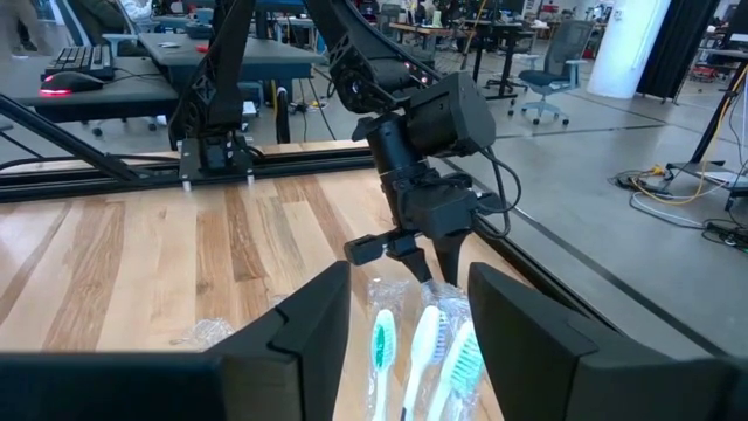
**What two moves in the plane at right angles to the fingers would put the TCP in line with the plastic-wrapped toothbrush at 386,331? No need to be exact.**
left by 0 in, then down by 3 in

**Tell me whether the jaws would still fall short of the plastic-wrapped toothbrush at 386,331 once pushed 1 in along their axis. Return a boolean.**
true

